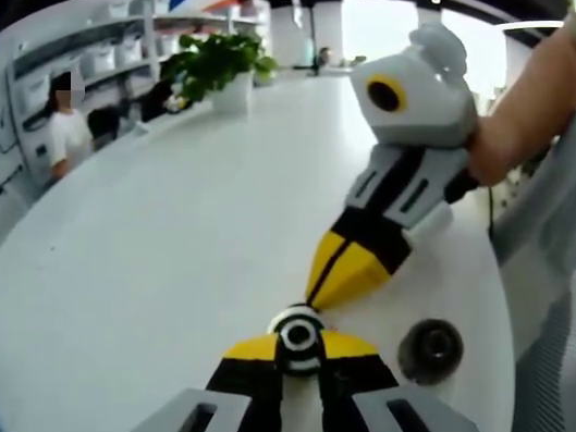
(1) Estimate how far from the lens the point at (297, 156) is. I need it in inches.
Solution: The depth of the point at (297, 156) is 13.9 in.
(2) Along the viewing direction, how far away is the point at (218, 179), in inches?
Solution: Seen from the camera, the point at (218, 179) lies at a depth of 12.6 in.
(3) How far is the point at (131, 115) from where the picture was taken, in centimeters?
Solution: The estimated depth of the point at (131, 115) from the camera is 132.7 cm.
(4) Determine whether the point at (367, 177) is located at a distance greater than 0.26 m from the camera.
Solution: No.
